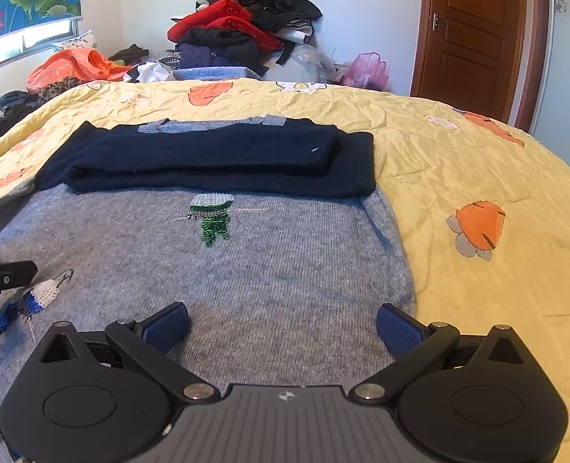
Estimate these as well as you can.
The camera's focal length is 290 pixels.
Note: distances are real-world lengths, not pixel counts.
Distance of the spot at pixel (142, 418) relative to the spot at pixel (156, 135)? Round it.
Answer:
about 12 inches
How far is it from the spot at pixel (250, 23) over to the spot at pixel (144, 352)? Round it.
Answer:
about 73 inches
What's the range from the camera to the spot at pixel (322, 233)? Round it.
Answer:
about 8 inches
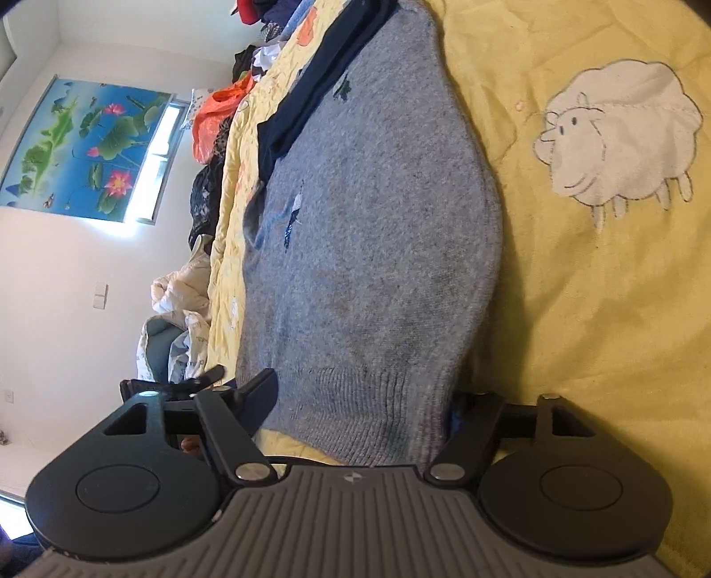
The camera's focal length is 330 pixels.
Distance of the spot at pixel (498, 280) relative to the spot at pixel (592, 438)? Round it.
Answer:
about 3 inches
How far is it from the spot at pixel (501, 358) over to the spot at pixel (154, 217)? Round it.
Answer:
about 99 inches
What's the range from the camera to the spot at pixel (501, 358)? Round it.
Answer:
about 5 inches
